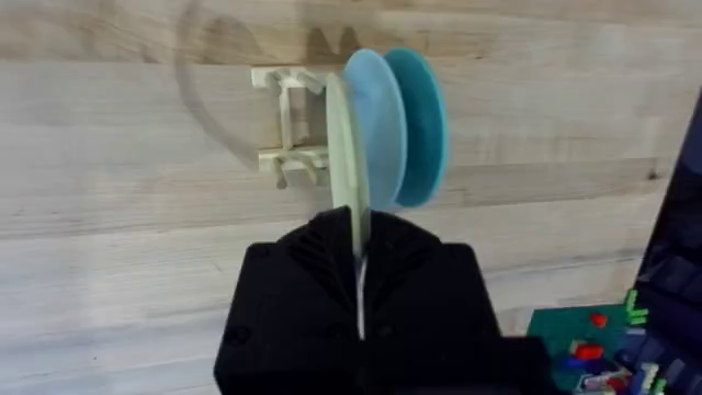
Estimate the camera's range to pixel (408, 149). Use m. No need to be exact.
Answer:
About 0.27 metres
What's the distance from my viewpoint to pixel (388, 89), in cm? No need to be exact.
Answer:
About 25 centimetres
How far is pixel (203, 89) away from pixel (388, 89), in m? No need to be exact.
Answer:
About 0.15 metres
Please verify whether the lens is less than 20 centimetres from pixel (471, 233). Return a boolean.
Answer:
False
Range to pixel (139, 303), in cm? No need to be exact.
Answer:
About 36 centimetres
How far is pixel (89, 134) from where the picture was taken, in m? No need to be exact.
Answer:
About 0.30 metres
